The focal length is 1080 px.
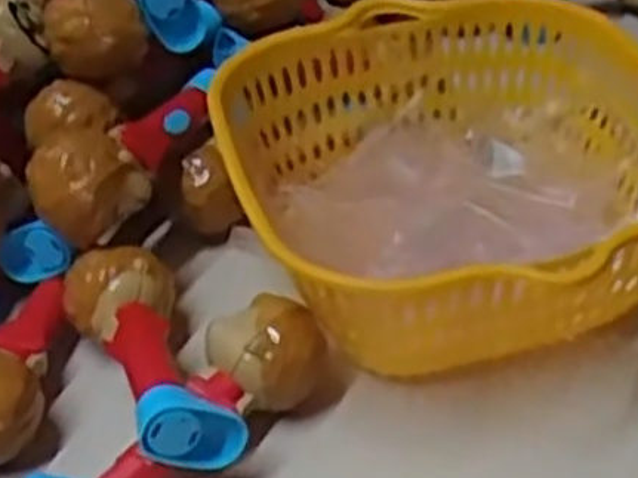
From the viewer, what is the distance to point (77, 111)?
489 millimetres

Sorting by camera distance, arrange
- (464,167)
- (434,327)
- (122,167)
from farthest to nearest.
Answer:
(464,167)
(122,167)
(434,327)

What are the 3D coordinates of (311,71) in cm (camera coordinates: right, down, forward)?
(-0.3, -8.0, 52.0)

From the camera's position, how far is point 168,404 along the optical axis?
1.232 feet

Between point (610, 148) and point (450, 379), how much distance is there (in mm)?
143

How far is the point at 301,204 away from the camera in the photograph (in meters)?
0.488

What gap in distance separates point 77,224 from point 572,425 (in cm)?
22.1

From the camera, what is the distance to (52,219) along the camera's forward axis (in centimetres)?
45.0

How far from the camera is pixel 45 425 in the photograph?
430mm

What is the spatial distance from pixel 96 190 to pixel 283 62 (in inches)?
4.71

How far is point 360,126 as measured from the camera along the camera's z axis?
21.11 inches

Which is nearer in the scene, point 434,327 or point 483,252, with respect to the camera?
point 434,327

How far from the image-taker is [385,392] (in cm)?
43.6

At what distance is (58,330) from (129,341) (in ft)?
0.170

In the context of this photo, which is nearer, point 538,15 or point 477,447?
point 477,447

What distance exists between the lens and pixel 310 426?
1.399ft

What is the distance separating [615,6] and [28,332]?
41.4 cm

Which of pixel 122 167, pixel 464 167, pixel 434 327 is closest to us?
pixel 434 327

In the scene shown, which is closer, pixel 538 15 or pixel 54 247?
pixel 54 247

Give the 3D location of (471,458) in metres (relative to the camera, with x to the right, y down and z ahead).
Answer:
(0.062, 0.089, 0.436)

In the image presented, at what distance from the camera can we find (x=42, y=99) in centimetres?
49.3

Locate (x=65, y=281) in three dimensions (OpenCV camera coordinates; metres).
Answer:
(-0.105, 0.018, 0.454)

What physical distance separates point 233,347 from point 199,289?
80 millimetres
